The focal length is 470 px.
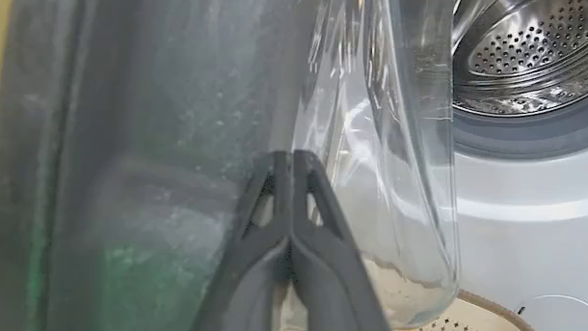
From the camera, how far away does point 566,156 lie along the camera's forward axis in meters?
0.544

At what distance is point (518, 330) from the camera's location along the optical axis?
584 millimetres

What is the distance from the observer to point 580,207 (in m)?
0.564

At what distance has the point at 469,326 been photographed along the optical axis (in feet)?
2.045

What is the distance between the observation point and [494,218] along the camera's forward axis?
0.601 metres

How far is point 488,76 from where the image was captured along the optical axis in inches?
33.06

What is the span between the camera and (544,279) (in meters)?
0.631

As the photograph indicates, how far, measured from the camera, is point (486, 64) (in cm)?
84.9
